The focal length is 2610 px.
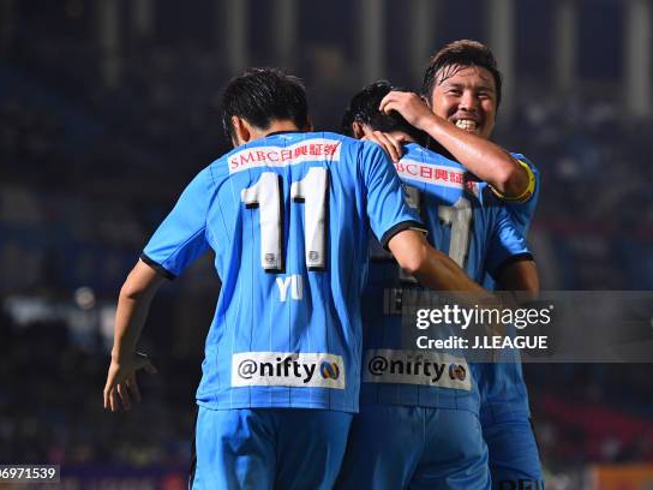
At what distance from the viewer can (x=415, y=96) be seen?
889 cm

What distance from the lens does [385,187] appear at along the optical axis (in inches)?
309

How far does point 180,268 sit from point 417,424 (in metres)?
0.94

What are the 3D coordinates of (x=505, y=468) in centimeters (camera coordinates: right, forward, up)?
(66, 958, -82)

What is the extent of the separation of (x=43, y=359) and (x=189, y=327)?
21.4ft

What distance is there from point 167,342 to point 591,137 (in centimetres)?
1576

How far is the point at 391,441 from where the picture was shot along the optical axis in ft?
26.6

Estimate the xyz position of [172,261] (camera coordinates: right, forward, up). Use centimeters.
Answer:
(-50, 838, -5)

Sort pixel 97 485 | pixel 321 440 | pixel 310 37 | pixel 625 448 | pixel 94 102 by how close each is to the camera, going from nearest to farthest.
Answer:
pixel 321 440 → pixel 97 485 → pixel 625 448 → pixel 94 102 → pixel 310 37

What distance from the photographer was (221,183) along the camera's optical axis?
814 cm

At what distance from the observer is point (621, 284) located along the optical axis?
1878 inches

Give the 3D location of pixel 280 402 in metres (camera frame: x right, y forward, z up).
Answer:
(-0.14, 7.66, -0.46)

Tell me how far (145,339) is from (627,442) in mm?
9116

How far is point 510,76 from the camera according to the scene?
66671 mm

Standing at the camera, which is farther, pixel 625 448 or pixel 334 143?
pixel 625 448

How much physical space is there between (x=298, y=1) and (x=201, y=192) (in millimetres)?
59341

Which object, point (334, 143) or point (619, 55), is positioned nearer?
point (334, 143)

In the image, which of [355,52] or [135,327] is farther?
[355,52]

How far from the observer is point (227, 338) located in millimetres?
7927

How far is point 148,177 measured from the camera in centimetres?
4548

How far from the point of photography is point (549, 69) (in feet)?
231

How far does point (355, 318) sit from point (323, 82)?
52.4 metres

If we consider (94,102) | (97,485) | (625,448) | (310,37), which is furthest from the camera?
(310,37)
